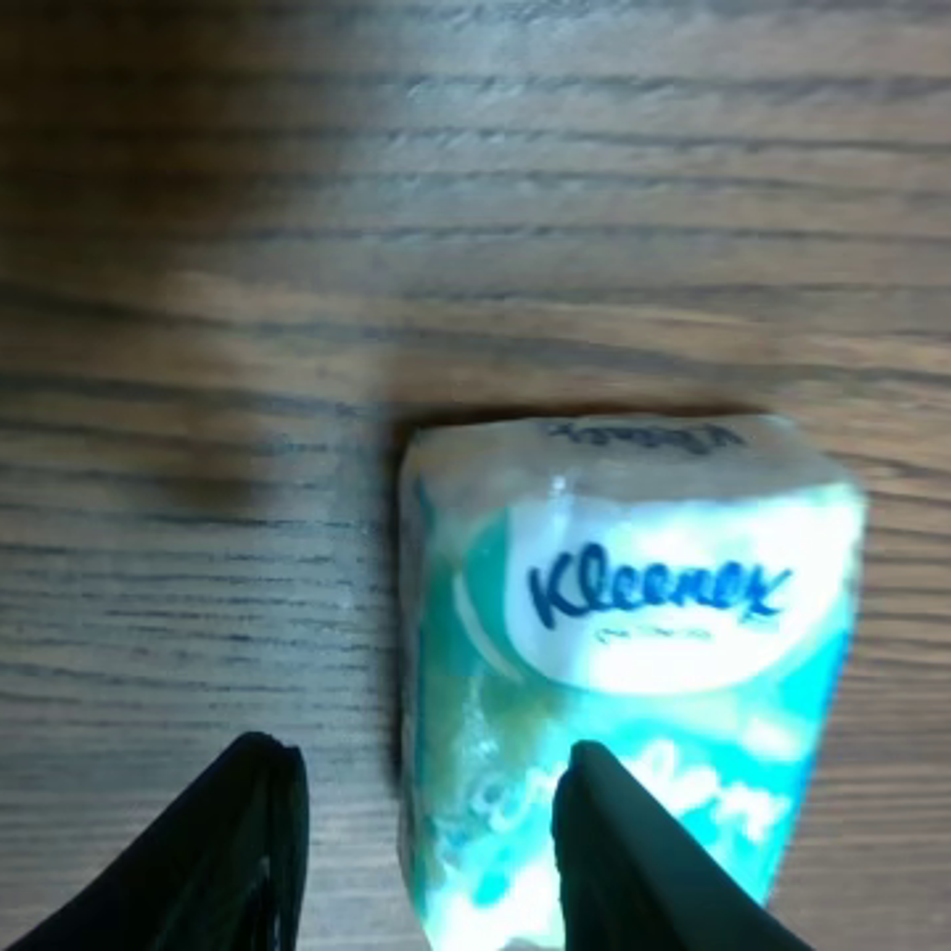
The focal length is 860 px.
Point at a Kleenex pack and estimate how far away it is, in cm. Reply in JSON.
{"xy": [635, 542], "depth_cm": 9.1}
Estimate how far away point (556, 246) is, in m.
0.101
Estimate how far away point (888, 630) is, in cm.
14.3
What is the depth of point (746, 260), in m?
0.105
